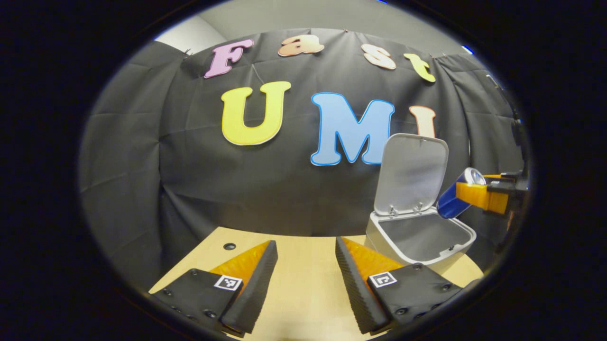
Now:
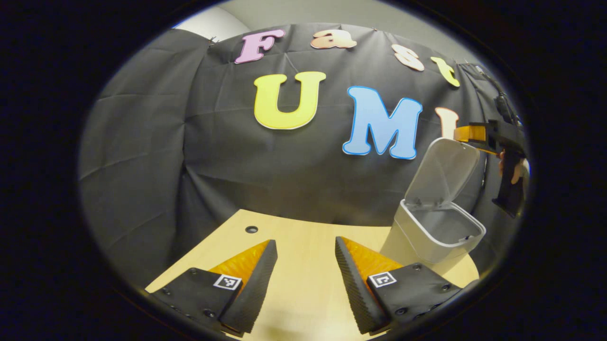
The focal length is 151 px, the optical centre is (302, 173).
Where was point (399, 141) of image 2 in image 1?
[371, 147]
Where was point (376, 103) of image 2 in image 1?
[343, 109]
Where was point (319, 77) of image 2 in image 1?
[284, 87]
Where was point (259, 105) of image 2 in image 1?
[226, 121]
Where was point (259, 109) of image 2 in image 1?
[226, 125]
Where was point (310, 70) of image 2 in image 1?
[276, 80]
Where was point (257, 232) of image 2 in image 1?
[235, 248]
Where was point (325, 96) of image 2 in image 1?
[291, 106]
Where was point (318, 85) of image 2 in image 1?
[283, 96]
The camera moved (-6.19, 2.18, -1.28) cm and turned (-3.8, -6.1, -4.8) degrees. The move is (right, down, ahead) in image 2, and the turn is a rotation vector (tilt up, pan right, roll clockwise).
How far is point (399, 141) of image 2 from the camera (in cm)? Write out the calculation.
Match in image 1: (371, 147)
Lens distortion: too large to triangulate
Depth by eye: about 58.5 cm
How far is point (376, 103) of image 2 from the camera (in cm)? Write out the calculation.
Match in image 1: (343, 109)
Lens distortion: too large to triangulate
Depth by eye: about 56.5 cm
